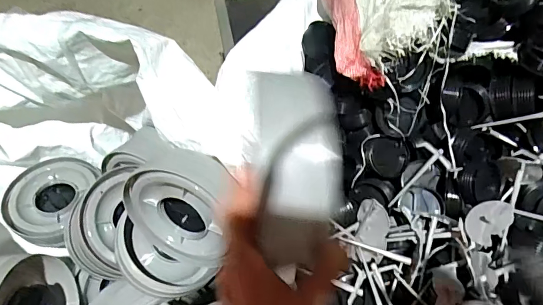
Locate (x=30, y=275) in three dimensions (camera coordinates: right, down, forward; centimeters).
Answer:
(-34.2, 17.4, 57.4)

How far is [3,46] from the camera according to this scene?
555mm

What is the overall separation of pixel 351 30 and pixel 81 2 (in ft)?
3.252

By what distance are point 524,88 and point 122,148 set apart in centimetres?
67.6

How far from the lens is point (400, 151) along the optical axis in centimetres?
64.8

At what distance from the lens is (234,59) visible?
0.651m

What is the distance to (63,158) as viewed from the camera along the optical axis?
0.744 meters

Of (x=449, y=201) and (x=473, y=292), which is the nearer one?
(x=473, y=292)

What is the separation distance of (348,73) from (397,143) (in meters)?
0.144

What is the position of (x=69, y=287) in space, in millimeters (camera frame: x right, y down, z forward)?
(-315, 211, 633)

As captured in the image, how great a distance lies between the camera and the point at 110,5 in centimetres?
122.4

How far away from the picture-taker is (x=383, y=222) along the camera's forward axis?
23.00 inches

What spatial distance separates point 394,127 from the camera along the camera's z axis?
614mm

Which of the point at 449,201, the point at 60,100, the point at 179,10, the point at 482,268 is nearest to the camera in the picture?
the point at 482,268

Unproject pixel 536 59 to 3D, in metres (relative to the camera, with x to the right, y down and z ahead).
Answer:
(0.404, -0.142, 0.616)

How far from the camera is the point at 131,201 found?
517 millimetres

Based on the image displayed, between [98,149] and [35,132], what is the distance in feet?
0.363

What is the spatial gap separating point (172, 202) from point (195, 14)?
0.842 m

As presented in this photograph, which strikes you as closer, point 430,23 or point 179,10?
point 430,23

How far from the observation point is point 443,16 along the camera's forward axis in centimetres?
56.2

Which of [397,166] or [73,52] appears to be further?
[397,166]

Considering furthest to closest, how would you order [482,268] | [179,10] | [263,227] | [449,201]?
1. [179,10]
2. [449,201]
3. [482,268]
4. [263,227]

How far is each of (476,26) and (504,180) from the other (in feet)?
0.767
